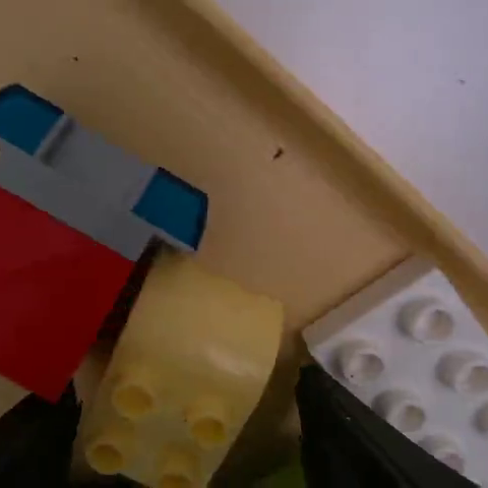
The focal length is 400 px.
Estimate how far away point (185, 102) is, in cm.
8.3
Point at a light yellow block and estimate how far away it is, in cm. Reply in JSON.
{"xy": [192, 361], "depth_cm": 7.7}
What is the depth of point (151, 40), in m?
0.080
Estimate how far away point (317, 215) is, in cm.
8.8
